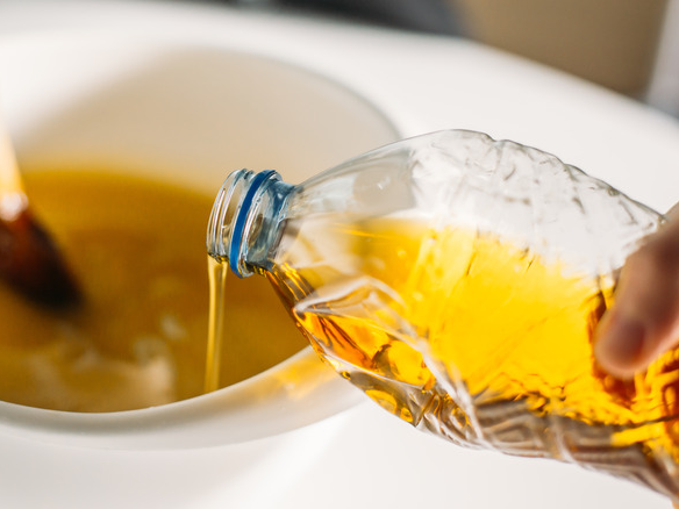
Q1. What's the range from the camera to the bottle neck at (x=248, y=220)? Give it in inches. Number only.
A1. 13.4

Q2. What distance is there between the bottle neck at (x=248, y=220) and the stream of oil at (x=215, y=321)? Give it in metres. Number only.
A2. 0.058

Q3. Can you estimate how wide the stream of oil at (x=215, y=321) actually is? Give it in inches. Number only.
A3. 0.2

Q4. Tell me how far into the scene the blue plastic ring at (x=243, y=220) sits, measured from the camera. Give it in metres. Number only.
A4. 0.338

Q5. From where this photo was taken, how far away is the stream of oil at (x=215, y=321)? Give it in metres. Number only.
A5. 0.388

